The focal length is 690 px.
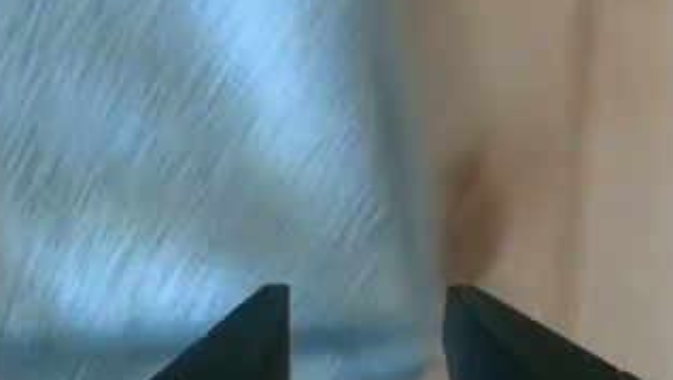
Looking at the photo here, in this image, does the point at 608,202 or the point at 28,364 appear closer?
the point at 28,364

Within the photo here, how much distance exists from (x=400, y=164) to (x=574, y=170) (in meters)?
0.049

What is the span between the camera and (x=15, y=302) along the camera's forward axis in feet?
0.505

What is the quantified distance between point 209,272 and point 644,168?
0.121 m

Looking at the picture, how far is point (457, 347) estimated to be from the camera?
9.8 cm

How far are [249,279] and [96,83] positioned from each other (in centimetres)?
5.9

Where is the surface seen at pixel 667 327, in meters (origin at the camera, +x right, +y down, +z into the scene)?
(0.090, 0.038, 0.188)

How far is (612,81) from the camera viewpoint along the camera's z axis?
191mm

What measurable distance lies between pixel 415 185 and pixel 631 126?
0.065 meters

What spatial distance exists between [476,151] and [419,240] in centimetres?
2.8

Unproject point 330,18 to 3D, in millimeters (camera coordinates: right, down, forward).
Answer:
(-2, -43, 174)

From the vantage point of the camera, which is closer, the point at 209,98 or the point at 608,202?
the point at 209,98

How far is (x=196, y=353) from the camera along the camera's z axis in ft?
0.256

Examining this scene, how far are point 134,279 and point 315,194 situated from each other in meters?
0.047

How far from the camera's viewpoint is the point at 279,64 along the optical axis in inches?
6.72

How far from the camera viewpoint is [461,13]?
18.4cm

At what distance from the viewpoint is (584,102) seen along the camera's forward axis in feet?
0.619

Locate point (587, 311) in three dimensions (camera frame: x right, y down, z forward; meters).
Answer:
(0.066, 0.032, 0.184)

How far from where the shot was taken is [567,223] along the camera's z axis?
18.5cm

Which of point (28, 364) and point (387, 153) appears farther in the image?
point (387, 153)

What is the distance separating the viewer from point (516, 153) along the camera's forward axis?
18.4cm
